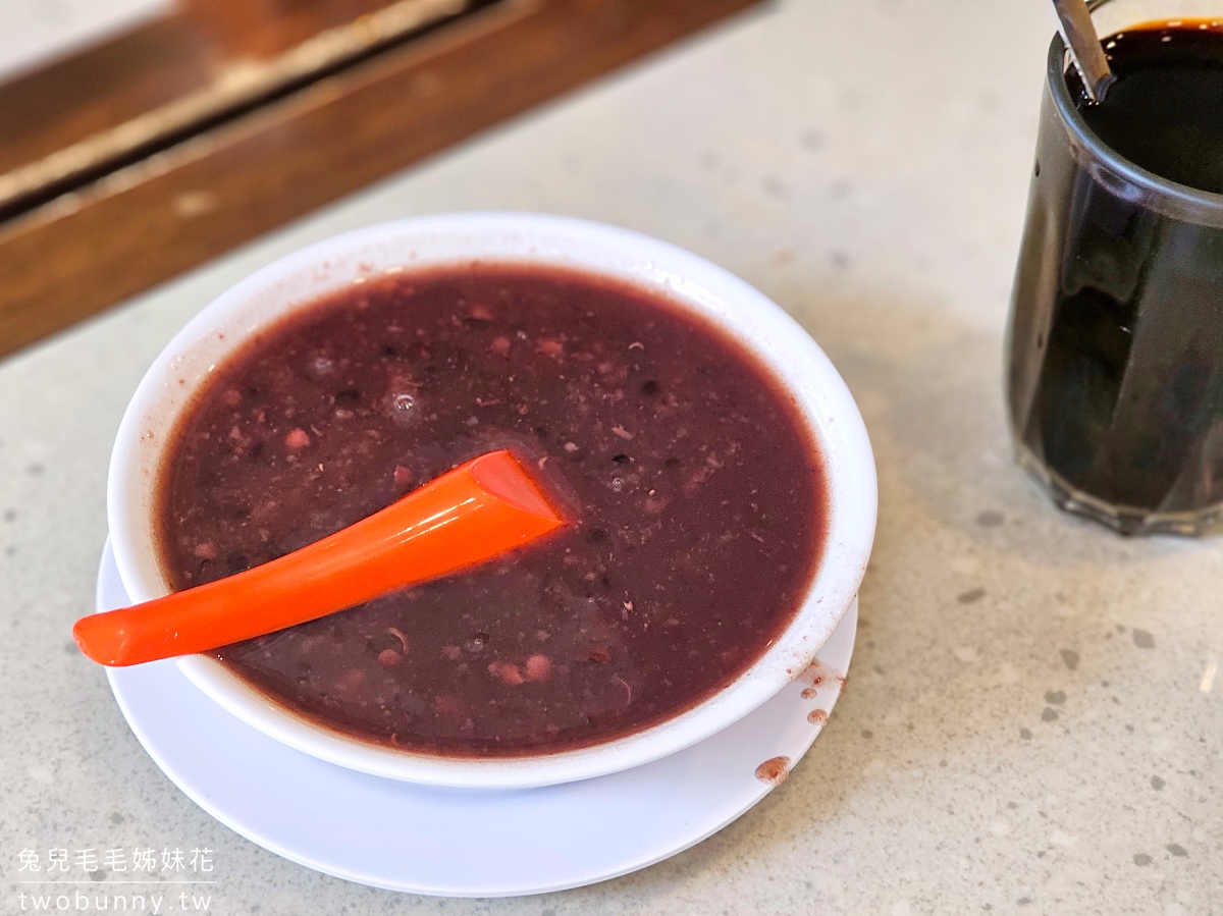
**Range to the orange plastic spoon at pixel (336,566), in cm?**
38.4

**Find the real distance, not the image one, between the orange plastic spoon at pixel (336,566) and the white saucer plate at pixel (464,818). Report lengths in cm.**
5.7

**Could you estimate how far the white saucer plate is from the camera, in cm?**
38.4

